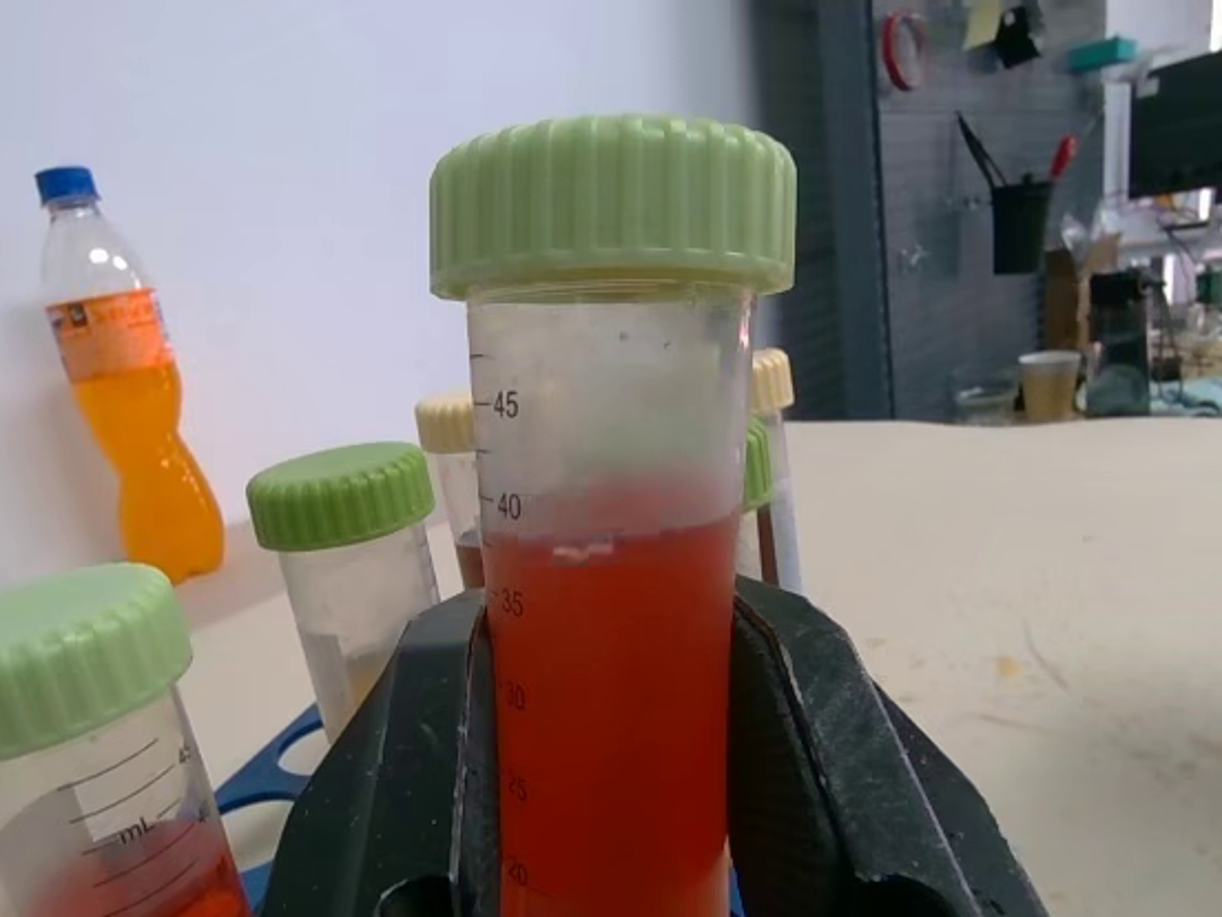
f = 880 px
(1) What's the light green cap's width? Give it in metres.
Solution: About 0.014m
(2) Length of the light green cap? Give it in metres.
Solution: About 0.031m
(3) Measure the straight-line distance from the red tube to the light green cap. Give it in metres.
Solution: About 0.038m
